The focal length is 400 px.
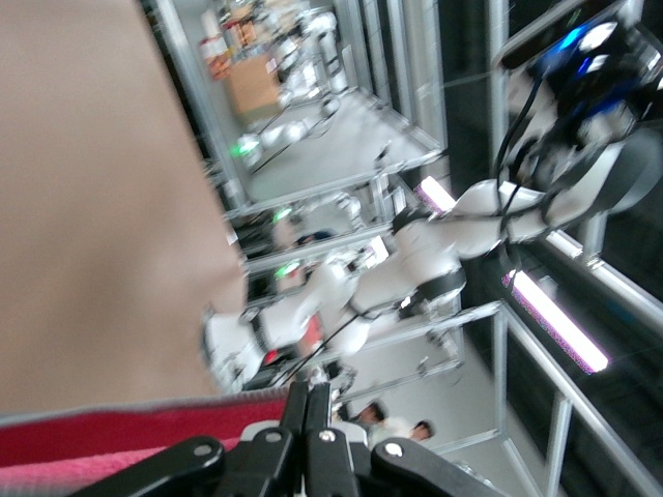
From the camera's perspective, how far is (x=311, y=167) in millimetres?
2536

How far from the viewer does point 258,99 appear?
278.2 centimetres

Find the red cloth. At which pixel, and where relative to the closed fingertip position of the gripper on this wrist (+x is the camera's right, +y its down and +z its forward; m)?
[103,440], offset (-0.111, 0.036, 0.044)

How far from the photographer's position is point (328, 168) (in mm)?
2443

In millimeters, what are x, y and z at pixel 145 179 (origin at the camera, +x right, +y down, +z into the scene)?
(-445, -172, 940)

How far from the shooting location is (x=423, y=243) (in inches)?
29.76

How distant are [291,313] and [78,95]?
2.114 feet

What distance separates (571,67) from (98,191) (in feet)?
2.384

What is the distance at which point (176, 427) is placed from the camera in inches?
7.86

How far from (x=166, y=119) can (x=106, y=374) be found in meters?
0.909

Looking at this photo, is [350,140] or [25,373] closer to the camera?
[25,373]

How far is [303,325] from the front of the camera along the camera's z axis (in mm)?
1039

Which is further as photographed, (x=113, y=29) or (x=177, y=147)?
(x=177, y=147)

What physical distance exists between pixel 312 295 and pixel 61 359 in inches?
23.60

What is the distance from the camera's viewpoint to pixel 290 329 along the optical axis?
3.382 feet

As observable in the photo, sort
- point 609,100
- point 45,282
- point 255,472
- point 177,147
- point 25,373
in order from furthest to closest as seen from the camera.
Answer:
point 177,147, point 45,282, point 25,373, point 609,100, point 255,472

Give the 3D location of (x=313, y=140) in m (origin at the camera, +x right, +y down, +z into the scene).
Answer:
(-0.148, -0.777, 2.769)

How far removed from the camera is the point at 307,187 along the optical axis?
7.634ft
